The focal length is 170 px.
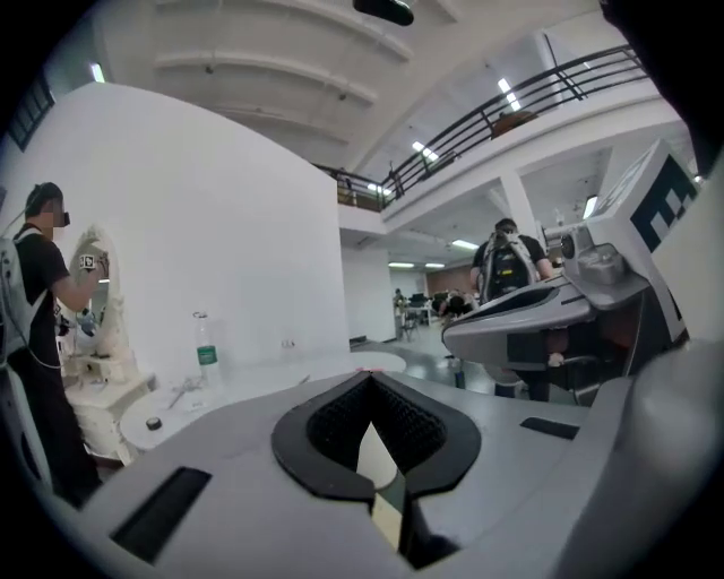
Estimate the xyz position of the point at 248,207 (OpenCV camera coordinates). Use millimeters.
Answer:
(-682, -465, 823)

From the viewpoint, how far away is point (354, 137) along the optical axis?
12.098 feet

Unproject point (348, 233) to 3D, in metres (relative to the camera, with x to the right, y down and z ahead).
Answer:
(-0.323, -1.041, 3.192)

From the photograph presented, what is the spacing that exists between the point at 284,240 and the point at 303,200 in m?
0.315

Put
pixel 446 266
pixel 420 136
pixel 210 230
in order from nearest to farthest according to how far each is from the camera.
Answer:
1. pixel 210 230
2. pixel 420 136
3. pixel 446 266

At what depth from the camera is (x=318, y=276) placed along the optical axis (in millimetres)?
1043

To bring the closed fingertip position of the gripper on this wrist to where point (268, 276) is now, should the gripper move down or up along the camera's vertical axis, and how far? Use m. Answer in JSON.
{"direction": "up", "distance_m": 0.114}

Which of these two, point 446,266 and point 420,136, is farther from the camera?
point 446,266

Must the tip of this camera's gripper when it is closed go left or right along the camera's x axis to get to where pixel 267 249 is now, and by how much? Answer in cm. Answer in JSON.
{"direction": "left", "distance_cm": 56.6}

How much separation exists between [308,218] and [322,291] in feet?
1.585

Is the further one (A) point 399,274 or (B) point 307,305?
(A) point 399,274

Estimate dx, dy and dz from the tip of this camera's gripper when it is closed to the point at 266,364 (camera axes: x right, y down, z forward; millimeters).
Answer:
(-552, 371, 701)

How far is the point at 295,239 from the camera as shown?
3.209 ft

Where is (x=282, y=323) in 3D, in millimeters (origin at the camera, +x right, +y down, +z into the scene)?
(-468, 206, 890)

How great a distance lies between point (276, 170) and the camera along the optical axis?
0.922m

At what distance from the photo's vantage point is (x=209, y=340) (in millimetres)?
663

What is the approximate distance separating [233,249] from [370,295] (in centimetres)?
347.9

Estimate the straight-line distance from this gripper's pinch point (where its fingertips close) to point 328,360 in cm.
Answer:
91.0

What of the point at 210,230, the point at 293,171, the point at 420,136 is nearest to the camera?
the point at 210,230

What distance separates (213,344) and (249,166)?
3.504 feet

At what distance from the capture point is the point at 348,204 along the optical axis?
312.9 centimetres

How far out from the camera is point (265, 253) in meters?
0.871

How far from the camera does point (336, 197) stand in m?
1.172

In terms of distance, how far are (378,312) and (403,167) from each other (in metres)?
3.227

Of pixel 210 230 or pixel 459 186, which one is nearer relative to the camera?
pixel 210 230

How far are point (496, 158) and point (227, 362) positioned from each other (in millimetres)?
2889

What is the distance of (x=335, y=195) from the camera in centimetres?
116.7
